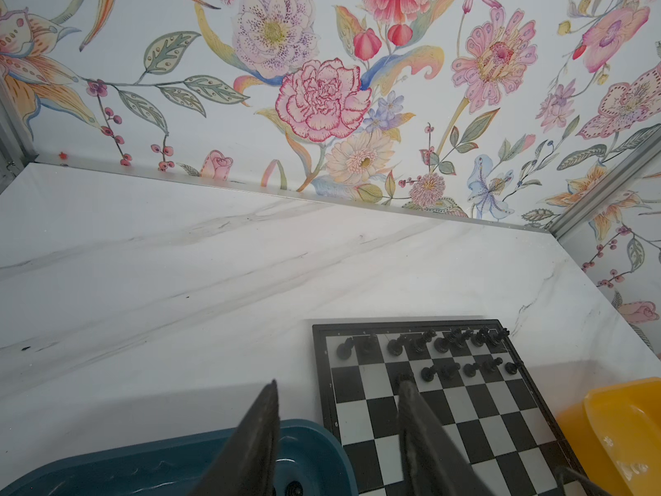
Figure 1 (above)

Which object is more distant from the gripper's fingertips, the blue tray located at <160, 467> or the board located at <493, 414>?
The board
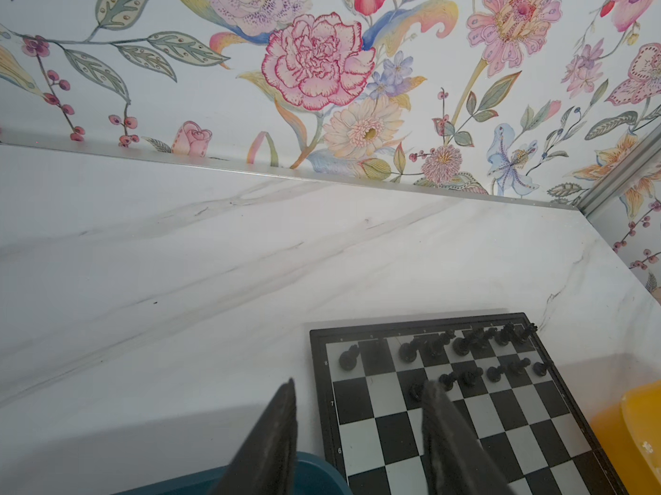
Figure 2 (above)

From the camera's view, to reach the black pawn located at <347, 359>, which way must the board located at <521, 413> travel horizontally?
Left
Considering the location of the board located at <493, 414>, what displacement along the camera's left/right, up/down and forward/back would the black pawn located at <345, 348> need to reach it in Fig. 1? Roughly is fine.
19 cm to the right, then 8 cm down, then 1 cm forward
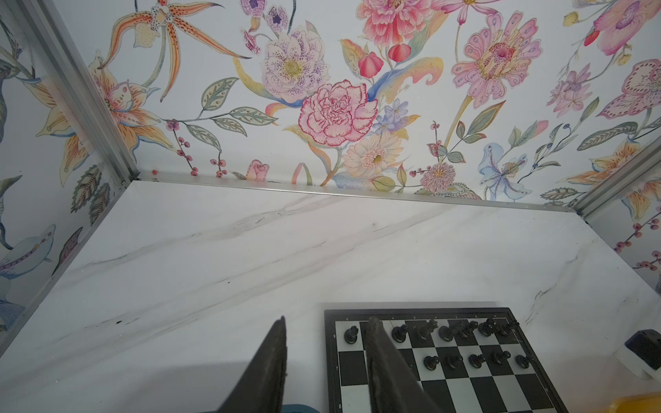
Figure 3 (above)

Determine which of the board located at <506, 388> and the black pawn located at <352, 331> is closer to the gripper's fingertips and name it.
The black pawn
